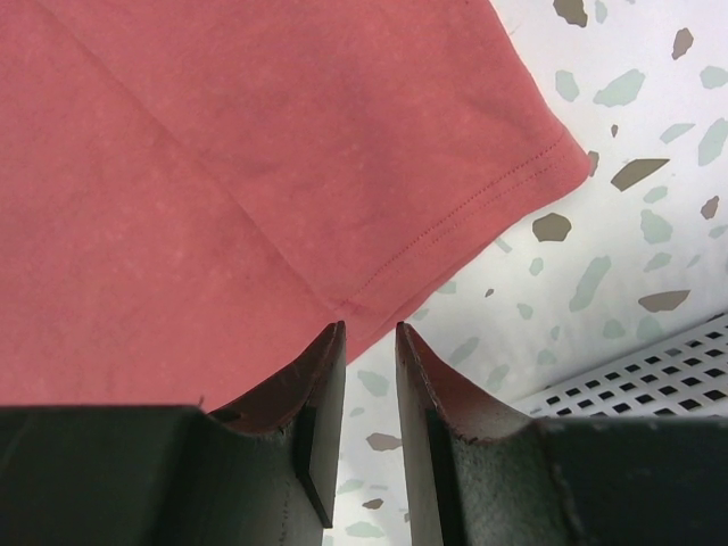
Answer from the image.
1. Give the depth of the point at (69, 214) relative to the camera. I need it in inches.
Approximately 7.3 in.
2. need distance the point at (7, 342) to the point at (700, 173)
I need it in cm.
My estimate is 33.2 cm.
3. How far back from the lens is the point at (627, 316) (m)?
Maybe 0.234 m.
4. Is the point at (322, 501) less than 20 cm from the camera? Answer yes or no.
yes
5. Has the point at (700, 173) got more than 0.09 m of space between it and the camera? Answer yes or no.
yes
